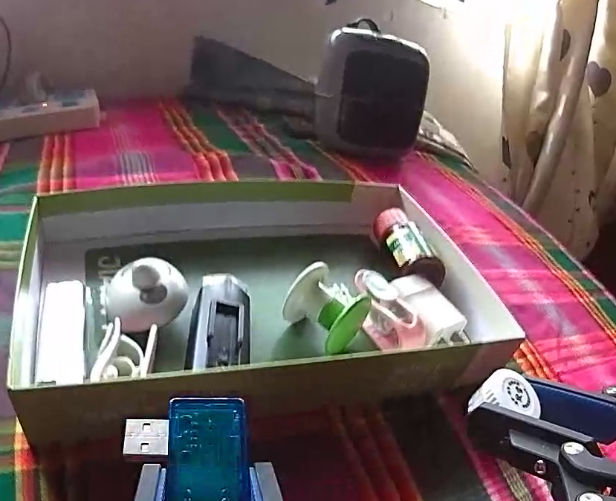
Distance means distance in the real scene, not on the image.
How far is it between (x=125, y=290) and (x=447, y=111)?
0.673m

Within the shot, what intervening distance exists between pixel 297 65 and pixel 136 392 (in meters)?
0.547

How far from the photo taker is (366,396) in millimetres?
198

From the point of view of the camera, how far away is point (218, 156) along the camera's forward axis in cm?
39.3

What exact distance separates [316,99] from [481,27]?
17.33 inches

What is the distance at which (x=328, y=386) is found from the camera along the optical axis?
0.595 ft

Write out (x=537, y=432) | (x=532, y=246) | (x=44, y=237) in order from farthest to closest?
(x=532, y=246) > (x=44, y=237) > (x=537, y=432)

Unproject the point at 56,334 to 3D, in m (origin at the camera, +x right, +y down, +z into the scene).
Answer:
(-0.117, 0.036, 0.189)

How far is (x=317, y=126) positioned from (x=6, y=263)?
13.00 inches

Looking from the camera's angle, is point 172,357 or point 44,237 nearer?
point 172,357

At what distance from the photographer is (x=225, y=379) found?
0.156 m

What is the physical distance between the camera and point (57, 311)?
0.203 meters

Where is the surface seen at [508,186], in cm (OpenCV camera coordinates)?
(30.0, -10.7, 63.7)

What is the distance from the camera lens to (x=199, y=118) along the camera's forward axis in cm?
49.4

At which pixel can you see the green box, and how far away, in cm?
(256,386), 16.5 cm

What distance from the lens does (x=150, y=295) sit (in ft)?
0.651

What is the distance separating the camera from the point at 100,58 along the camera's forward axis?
0.486 meters

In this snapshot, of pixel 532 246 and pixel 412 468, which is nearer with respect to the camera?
pixel 412 468

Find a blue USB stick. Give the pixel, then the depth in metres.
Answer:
[208, 487], 0.102 metres
